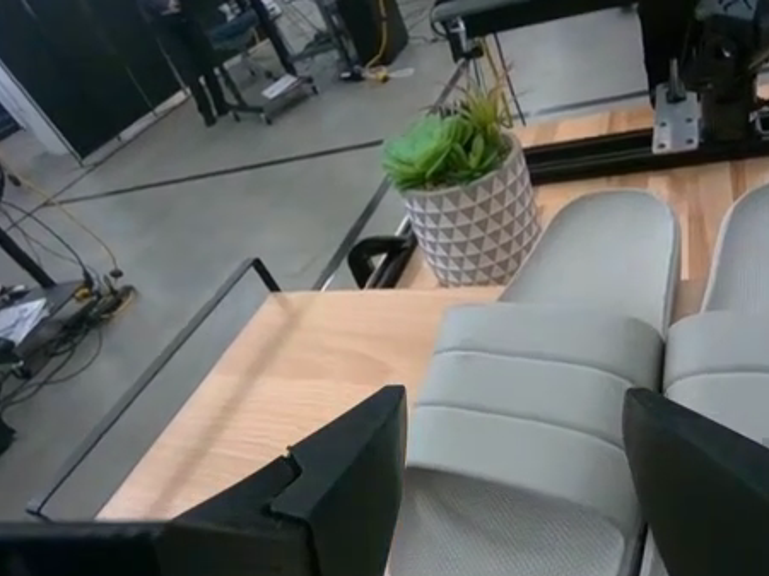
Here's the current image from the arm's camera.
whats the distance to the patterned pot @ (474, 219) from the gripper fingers 0.422 meters
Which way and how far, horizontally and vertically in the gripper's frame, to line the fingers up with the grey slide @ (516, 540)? right by 0.009 meters, then down by 0.101 meters
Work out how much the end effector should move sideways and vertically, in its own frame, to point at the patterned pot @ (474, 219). left by 0.005 meters, then down by 0.040 meters
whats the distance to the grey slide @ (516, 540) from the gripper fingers 0.126 meters
